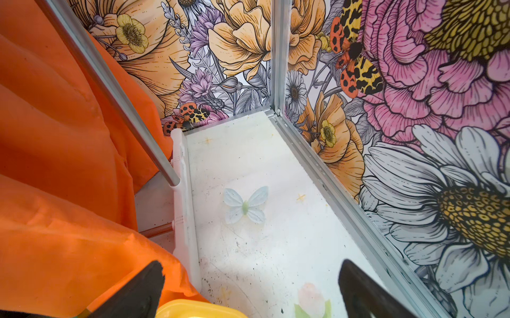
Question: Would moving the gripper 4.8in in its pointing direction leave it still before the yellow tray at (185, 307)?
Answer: No.

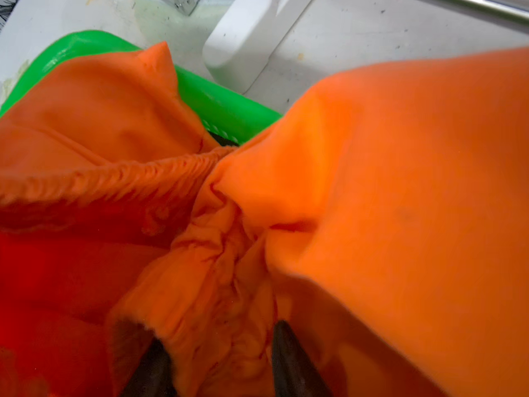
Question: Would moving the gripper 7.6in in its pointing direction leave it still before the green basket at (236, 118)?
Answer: No.

